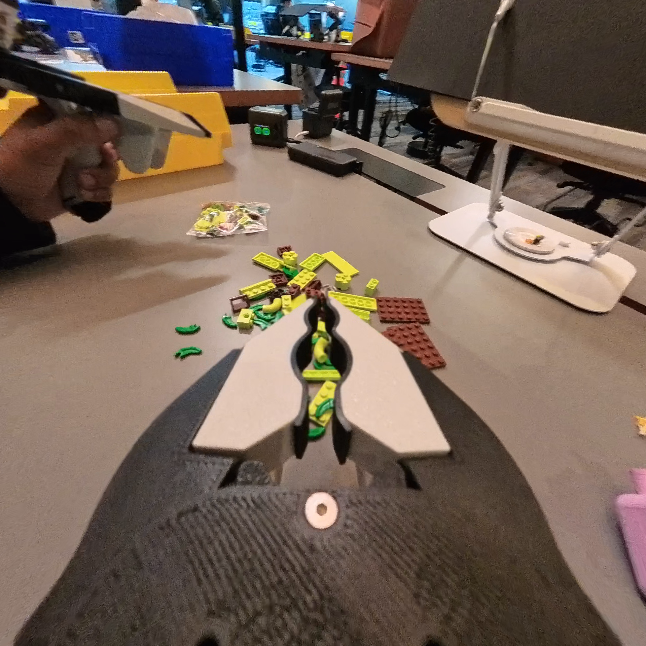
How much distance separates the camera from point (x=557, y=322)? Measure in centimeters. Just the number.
27.0
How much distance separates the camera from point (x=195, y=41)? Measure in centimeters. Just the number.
61.1
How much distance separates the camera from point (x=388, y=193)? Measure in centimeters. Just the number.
46.2
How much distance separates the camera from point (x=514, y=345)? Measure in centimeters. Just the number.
24.5
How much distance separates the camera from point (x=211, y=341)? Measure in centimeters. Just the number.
22.2
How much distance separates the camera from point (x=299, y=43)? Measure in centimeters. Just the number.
202.8
